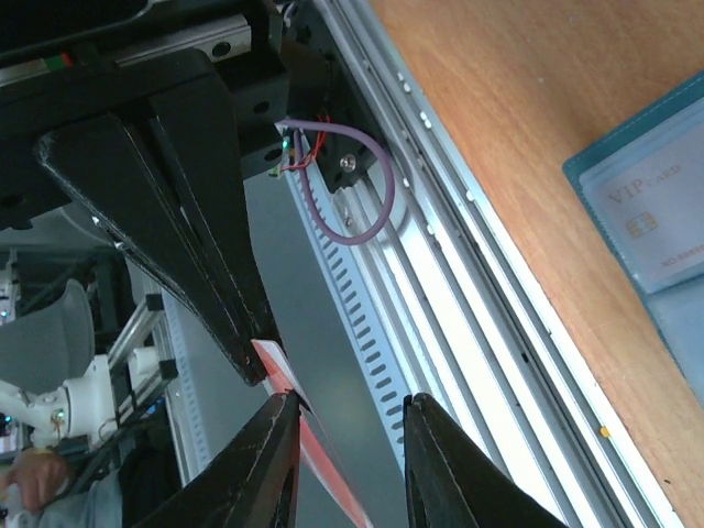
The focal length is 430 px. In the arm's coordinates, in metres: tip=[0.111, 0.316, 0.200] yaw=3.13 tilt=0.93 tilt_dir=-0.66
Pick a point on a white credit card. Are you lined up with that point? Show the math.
White credit card: at (646, 195)
Spot straight below the gripper: (617, 338)
Error right in the picture ≈ 0.018 m
Error up in the picture ≈ 0.071 m
Picture right, in the arm's axes = (cos(yaw), sin(yaw)) = (cos(3.13), sin(3.13)) = (-1.000, 0.012)
Picture up, in the arm's axes = (-sin(yaw), cos(yaw)) = (-0.012, -1.000)
Move = error right * picture right + error up * picture up = 0.018 * (-1.000, 0.012) + 0.071 * (-0.012, -1.000) = (-0.019, -0.071) m
Goal = tip + move = (0.111, 0.316) + (-0.019, -0.071) = (0.092, 0.245) m
Distance to move = sqrt((-0.019)^2 + (-0.071)^2) = 0.073 m
Lined up (within 0.02 m)? 0.073 >= 0.02, so no
